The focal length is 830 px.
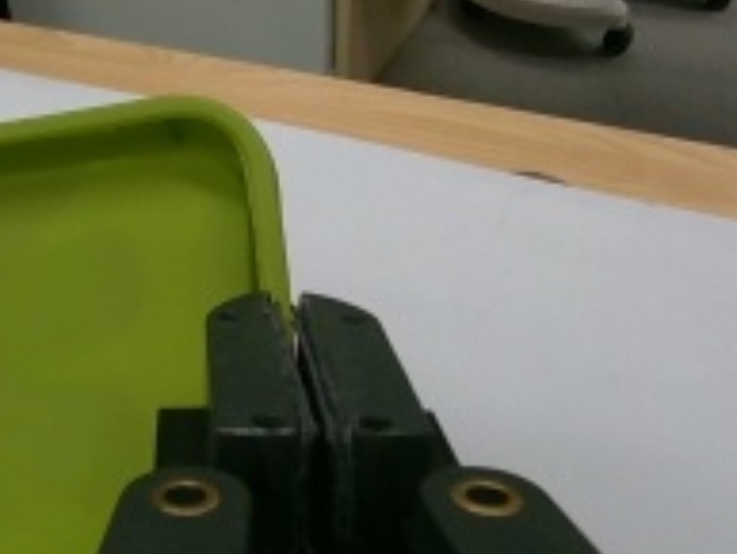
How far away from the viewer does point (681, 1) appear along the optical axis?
204.3 centimetres

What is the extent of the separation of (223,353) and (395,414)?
0.75 inches

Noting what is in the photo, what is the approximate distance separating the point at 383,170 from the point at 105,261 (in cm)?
31.4

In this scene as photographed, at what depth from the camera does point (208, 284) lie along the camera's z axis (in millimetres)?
104

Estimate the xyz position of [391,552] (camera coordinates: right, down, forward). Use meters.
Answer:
(0.002, 0.025, 0.076)

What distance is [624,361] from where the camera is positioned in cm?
32.4

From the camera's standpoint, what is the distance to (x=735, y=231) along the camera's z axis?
38.7cm

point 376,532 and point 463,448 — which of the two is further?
point 463,448

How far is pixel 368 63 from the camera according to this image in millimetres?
1706

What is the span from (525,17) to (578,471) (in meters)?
1.685

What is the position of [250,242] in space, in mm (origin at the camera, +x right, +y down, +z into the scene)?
(-15, -4, 107)

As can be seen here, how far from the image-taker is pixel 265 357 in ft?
0.275

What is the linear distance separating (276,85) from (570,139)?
0.572ft

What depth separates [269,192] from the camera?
10.2cm

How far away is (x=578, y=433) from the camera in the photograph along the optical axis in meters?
0.297

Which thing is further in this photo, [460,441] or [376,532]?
[460,441]

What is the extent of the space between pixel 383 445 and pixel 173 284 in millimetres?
42

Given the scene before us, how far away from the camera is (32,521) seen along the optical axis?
0.305 ft

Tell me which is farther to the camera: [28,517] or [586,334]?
[586,334]

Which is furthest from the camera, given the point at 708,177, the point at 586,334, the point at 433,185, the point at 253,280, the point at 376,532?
the point at 708,177

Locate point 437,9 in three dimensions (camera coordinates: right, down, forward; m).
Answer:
(0.150, -0.626, 2.041)

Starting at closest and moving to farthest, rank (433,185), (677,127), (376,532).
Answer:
(376,532), (433,185), (677,127)
